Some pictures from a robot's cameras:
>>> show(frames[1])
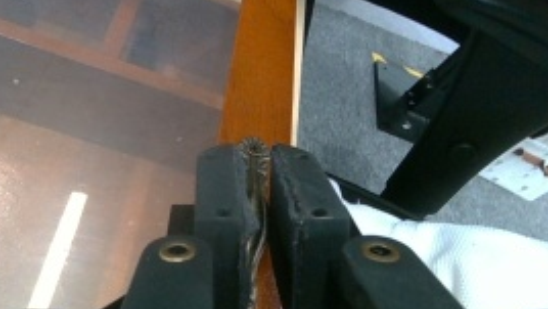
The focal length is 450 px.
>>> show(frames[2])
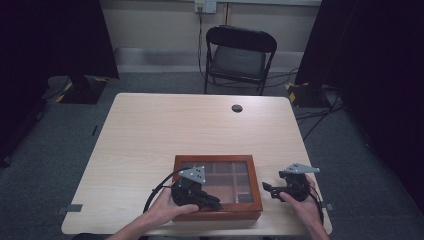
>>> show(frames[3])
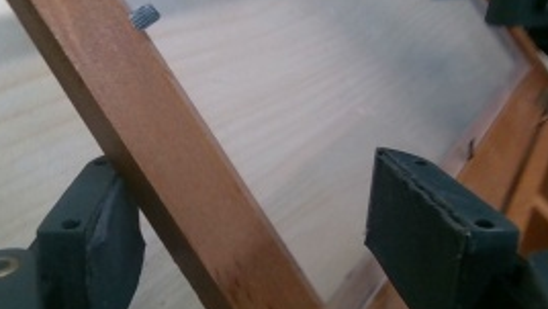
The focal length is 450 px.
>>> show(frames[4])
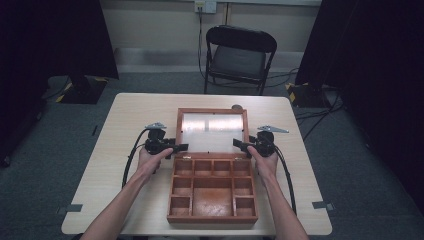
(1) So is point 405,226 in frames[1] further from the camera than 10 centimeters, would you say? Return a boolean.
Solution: true
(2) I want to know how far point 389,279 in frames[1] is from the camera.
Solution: Point 389,279 in frames[1] appears at a camera distance of 7 centimeters.
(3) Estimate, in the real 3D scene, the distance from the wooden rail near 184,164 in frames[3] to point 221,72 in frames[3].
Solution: The segment joining the wooden rail near 184,164 in frames[3] and point 221,72 in frames[3] has a length of 13 centimeters.
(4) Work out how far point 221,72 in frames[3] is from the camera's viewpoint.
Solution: Point 221,72 in frames[3] appears at a camera distance of 21 centimeters.
